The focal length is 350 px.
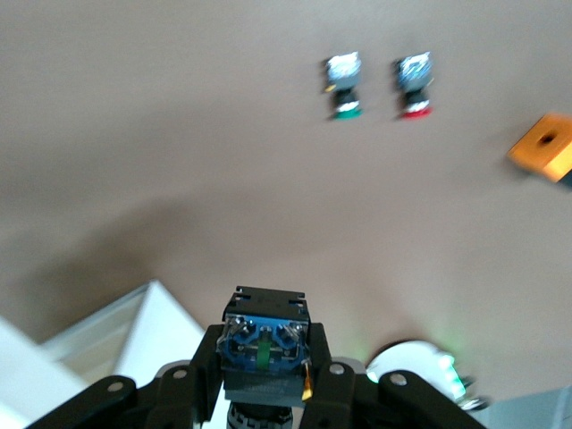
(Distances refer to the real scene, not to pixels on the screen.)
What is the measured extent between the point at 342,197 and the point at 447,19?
26.9 centimetres

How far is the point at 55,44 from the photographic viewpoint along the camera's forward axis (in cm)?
40.8

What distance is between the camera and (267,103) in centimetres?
46.0

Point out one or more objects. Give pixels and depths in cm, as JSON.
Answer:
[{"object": "red-capped pushbutton", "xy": [415, 84], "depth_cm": 44.3}, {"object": "small orange block", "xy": [543, 147], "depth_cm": 47.3}]

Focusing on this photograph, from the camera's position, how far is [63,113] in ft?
1.448

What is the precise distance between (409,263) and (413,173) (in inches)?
6.47

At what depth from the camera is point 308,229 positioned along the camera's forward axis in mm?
549

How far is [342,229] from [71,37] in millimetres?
441

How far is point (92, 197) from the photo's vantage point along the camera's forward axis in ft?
1.619

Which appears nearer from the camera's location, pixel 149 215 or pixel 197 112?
pixel 197 112

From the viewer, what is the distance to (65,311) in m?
0.574

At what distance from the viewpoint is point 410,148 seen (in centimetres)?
50.7

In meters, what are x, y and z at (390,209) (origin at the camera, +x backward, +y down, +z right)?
(-0.547, -0.010, 0.161)

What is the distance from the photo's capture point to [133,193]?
49.7 cm

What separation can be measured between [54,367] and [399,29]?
1.843ft

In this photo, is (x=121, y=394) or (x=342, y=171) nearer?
(x=121, y=394)

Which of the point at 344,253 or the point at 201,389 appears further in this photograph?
the point at 344,253

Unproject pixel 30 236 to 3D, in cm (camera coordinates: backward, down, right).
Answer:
(-51.0, 3.1, -38.3)
